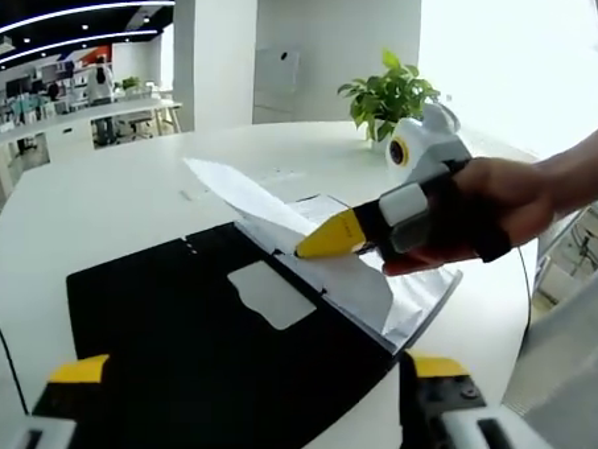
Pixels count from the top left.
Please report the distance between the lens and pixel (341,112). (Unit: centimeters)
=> 283.5 centimeters
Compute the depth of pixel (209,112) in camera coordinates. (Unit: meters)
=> 2.659 meters
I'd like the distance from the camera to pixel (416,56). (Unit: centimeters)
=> 207.3 centimeters
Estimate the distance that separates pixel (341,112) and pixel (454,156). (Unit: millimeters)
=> 2894 millimeters
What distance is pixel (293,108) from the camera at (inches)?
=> 128.0 inches
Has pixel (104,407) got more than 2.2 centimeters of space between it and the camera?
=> yes
